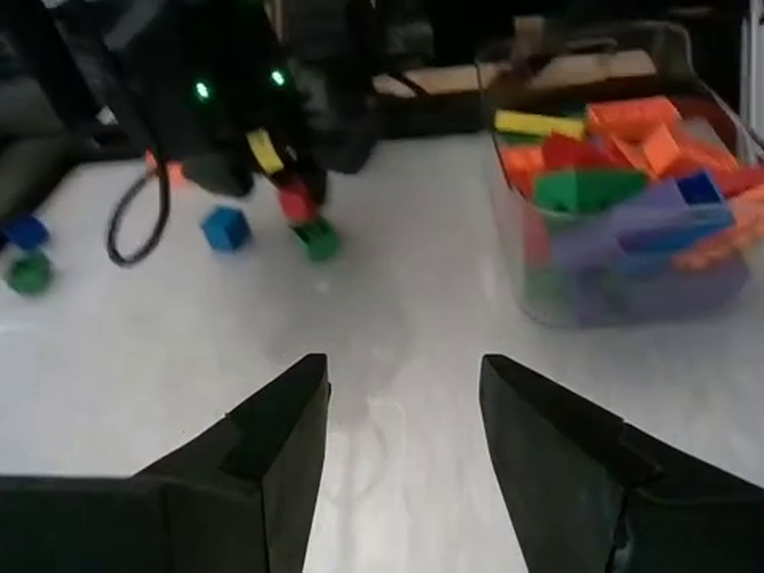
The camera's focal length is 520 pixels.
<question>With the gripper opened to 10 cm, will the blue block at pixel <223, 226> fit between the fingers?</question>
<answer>Yes.</answer>
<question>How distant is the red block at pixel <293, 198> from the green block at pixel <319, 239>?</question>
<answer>4.1 cm.</answer>
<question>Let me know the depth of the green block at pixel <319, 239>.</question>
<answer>44.2 cm.</answer>
